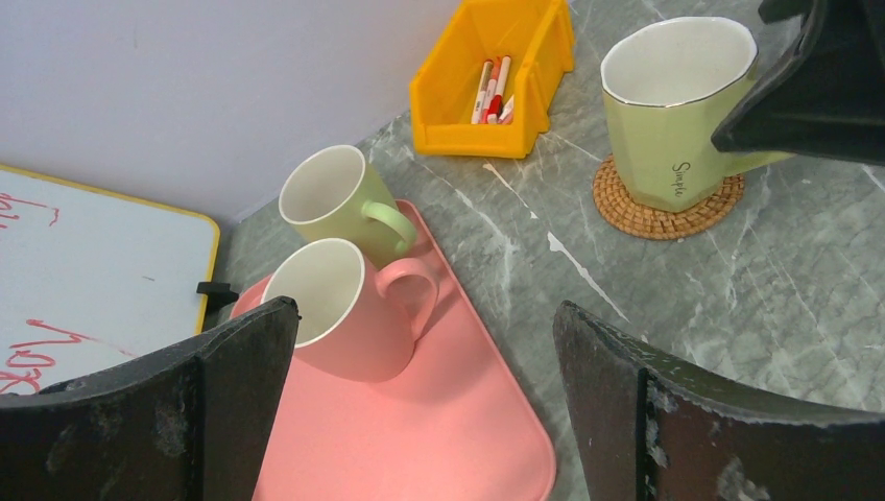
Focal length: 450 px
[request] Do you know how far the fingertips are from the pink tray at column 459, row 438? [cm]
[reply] 19.5 centimeters
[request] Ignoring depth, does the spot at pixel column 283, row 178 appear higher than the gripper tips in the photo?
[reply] yes
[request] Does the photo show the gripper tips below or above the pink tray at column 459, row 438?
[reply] above
